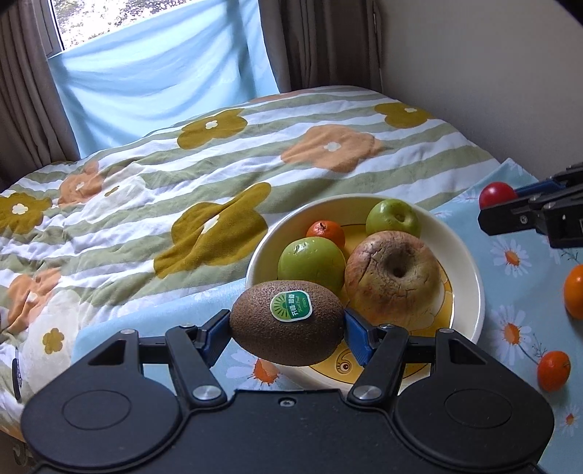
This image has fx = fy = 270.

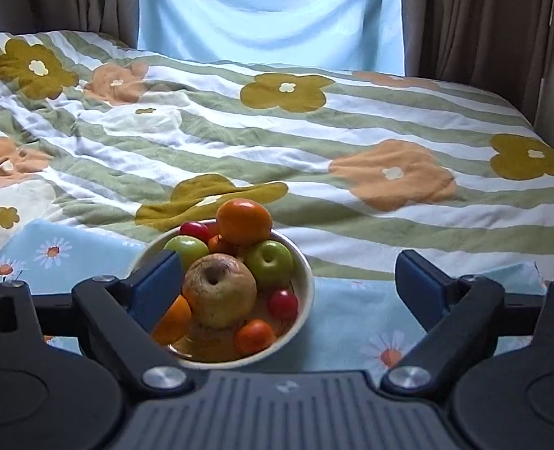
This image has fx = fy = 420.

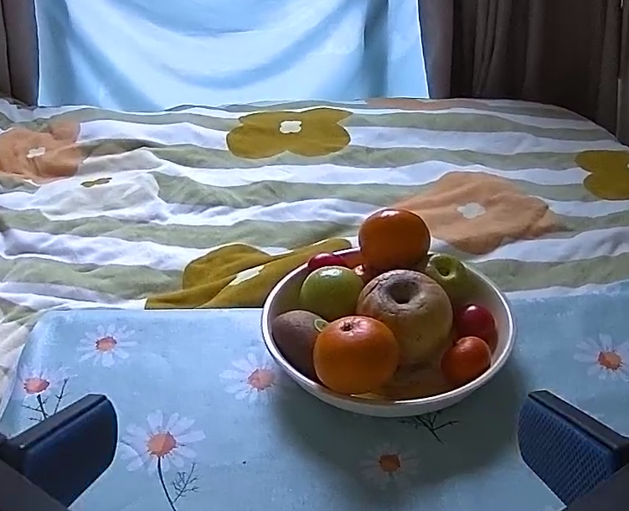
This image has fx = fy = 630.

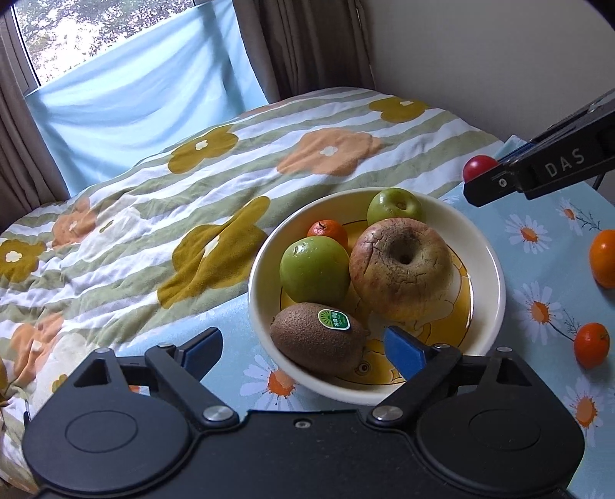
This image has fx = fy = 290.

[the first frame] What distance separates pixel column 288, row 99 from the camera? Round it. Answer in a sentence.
Relative to the camera, pixel column 288, row 99 sits at a depth of 38 inches.
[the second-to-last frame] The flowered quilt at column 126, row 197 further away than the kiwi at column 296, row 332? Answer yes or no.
yes
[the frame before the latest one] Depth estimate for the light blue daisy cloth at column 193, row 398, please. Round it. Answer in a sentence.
From where the picture was taken, the light blue daisy cloth at column 193, row 398 is about 18 inches away.
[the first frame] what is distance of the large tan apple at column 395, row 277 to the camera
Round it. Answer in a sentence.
The camera sees the large tan apple at column 395, row 277 at a depth of 7 inches.
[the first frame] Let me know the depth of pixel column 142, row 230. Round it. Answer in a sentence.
Pixel column 142, row 230 lies at roughly 24 inches from the camera.
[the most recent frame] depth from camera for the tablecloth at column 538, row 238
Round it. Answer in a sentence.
The distance from the camera to the tablecloth at column 538, row 238 comes out to 9 inches.
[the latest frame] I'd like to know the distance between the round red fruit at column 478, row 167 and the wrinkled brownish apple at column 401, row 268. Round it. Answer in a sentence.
The distance separating the round red fruit at column 478, row 167 and the wrinkled brownish apple at column 401, row 268 is roughly 3 inches.
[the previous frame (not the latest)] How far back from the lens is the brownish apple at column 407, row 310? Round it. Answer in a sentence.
From the lens, the brownish apple at column 407, row 310 is about 17 inches away.
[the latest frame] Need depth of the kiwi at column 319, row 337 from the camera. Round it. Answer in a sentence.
The distance from the camera to the kiwi at column 319, row 337 is 7 inches.
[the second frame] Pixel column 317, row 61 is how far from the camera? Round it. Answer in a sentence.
The estimated depth of pixel column 317, row 61 from the camera is 61 inches.
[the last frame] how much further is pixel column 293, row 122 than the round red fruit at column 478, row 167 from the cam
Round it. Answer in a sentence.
How much farther pixel column 293, row 122 is than the round red fruit at column 478, row 167 from the camera: 29 inches.
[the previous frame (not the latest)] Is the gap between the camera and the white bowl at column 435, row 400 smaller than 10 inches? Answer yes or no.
no
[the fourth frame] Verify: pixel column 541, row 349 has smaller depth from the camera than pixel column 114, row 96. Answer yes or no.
yes
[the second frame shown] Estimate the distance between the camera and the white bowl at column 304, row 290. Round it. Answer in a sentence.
The camera sees the white bowl at column 304, row 290 at a depth of 16 inches.
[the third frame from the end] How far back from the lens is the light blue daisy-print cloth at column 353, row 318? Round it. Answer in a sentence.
The camera is separated from the light blue daisy-print cloth at column 353, row 318 by 17 inches.
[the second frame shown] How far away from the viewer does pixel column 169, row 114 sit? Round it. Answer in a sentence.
Pixel column 169, row 114 lies at roughly 43 inches from the camera.
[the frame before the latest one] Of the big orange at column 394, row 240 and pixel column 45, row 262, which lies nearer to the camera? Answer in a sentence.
Out of the big orange at column 394, row 240 and pixel column 45, row 262, closest to the camera is the big orange at column 394, row 240.
